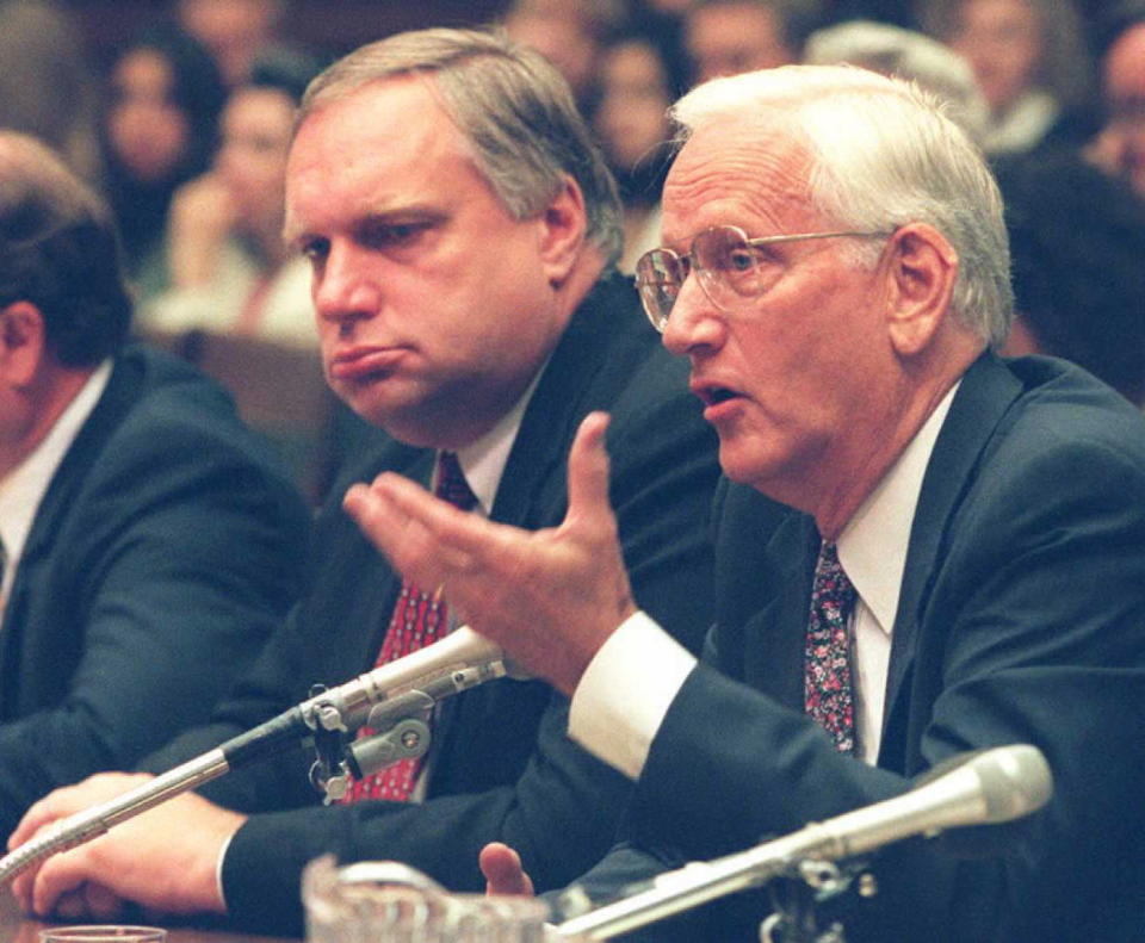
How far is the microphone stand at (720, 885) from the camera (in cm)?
311.7
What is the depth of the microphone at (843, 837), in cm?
310.7
